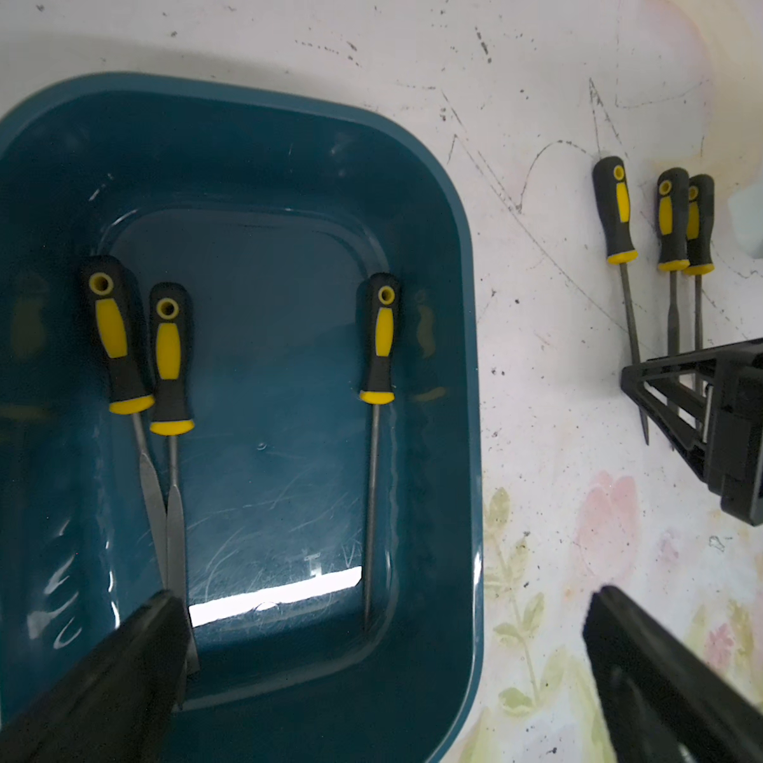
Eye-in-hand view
Q1. Find the offset of the storage box @ (x=459, y=369) from the fingertip point, expressed in the gripper frame. (Unit: inches)
A1. right by 1.2 inches, up by 0.3 inches, forward by 3.8 inches

Q2. Robot, how far are your fingertips from the single file @ (x=379, y=339)? (Unit: inches)
A2. ~5.3 inches

